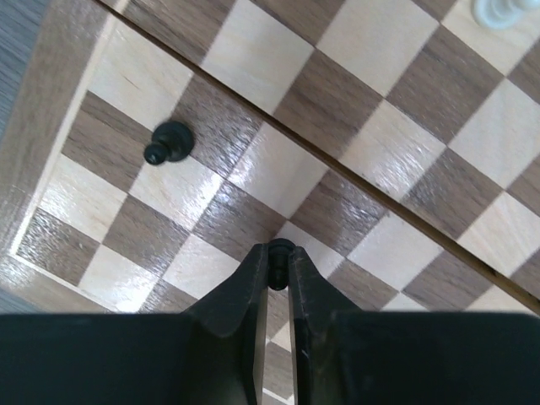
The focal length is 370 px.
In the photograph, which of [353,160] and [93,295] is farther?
[93,295]

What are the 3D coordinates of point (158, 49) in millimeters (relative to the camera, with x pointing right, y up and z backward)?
(-40, 54, -131)

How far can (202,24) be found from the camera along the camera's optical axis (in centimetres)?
12.7

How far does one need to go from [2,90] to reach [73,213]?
0.219ft

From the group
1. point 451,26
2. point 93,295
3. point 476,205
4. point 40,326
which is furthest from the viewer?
point 93,295

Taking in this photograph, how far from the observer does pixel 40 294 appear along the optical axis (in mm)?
181

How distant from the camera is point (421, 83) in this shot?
12.8cm

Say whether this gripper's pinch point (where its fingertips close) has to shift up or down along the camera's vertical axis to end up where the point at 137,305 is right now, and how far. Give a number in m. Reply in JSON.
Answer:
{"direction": "down", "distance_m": 0.030}

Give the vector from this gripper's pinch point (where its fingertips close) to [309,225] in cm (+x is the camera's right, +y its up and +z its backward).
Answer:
(1.4, 1.0, -0.4)

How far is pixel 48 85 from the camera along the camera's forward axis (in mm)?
140

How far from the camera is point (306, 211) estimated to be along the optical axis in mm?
150

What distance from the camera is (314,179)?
0.145 meters

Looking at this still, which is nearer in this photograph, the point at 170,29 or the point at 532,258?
the point at 170,29

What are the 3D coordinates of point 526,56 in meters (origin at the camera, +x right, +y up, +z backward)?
(0.088, 0.050, -0.122)

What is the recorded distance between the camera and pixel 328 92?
0.432ft

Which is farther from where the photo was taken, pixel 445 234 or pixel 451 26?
pixel 445 234

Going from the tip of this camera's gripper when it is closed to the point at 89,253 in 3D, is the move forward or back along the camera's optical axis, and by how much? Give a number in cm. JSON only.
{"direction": "forward", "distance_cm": 1.9}

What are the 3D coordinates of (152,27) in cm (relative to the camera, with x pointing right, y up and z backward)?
(-4.1, 6.1, -12.9)

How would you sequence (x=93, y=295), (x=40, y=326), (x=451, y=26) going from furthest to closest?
(x=93, y=295) → (x=451, y=26) → (x=40, y=326)

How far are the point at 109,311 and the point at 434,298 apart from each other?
155 millimetres

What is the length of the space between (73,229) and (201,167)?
0.067 metres

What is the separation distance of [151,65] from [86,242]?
0.279ft

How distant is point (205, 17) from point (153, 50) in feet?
0.072

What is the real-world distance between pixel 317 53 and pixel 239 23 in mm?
29

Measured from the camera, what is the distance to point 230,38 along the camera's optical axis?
12.8 centimetres

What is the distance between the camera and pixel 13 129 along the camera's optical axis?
0.486ft

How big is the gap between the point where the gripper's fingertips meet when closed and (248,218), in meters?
0.018
